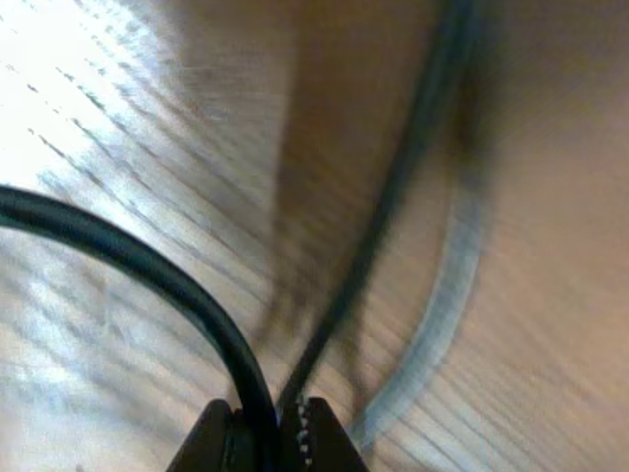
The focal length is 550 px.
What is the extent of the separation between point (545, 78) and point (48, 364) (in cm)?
12.4

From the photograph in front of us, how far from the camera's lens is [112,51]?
89 mm

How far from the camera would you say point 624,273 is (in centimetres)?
13.5

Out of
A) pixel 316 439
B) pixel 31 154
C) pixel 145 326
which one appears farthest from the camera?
pixel 145 326

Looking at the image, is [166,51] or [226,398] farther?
[226,398]

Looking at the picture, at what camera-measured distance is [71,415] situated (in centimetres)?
13.8

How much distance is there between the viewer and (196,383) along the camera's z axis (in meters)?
0.137

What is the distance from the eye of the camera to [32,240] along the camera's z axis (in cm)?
10.7

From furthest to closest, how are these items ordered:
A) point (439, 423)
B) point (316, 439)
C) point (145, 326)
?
point (439, 423), point (145, 326), point (316, 439)

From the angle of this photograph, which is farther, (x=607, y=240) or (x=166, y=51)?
(x=607, y=240)

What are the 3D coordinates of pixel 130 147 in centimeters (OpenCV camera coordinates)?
(-3.4, -1.6, 9.9)

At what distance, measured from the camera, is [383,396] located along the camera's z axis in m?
0.149

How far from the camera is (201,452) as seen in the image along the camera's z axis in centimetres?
7.1

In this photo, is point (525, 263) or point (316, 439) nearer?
point (316, 439)

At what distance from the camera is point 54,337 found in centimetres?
12.2

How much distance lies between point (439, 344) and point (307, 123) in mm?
70

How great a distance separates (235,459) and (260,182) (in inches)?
2.06

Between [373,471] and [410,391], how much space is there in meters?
0.037

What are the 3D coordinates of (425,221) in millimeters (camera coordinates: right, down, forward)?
(23, -3, 119)

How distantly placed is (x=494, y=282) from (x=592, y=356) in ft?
0.142

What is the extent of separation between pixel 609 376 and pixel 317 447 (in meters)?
0.116

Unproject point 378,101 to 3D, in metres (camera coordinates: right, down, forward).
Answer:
(0.011, -0.025, 0.102)

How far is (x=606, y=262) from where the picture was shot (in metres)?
0.132
